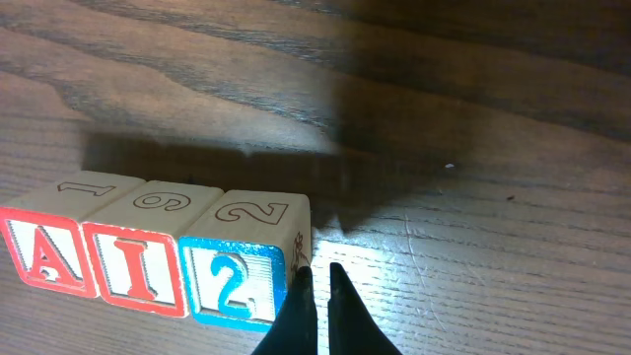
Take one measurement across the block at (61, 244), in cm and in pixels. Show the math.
True span: about 3.8 cm
Endpoints: (52, 289), (77, 172)
Span in pixels = sqrt((77 - 52)^2 + (289 - 172)^2) = 120 px
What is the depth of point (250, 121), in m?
0.096
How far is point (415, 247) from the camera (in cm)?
10.1
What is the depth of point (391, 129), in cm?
8.9
